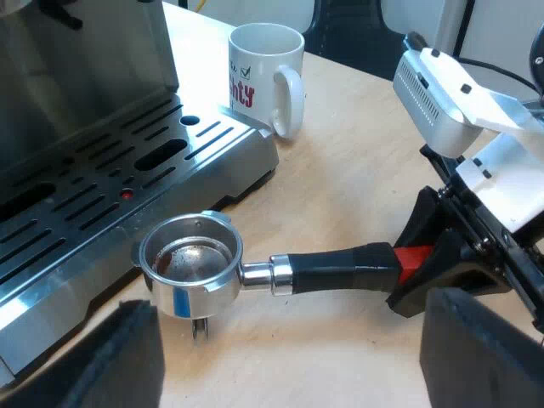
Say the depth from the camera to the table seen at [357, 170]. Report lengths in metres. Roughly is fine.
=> Approximately 0.54 m.
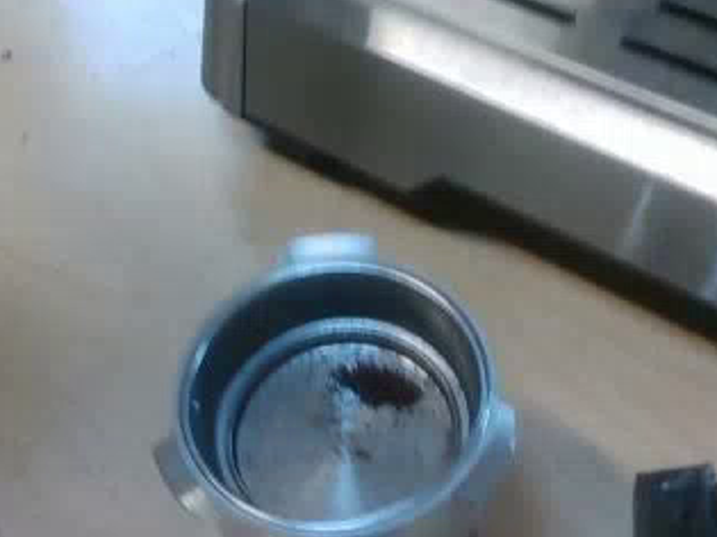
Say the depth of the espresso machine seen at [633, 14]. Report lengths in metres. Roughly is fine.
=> Approximately 0.32 m.
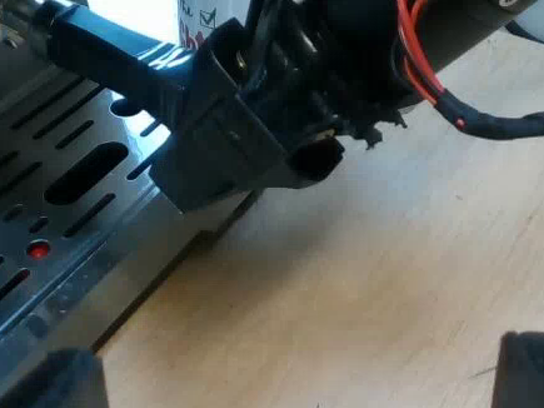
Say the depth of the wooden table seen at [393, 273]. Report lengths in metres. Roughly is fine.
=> Approximately 0.43 m.
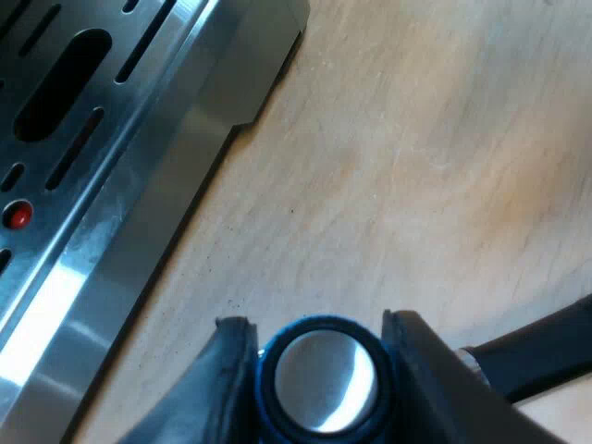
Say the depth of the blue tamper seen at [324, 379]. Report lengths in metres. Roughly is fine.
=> Approximately 0.10 m.
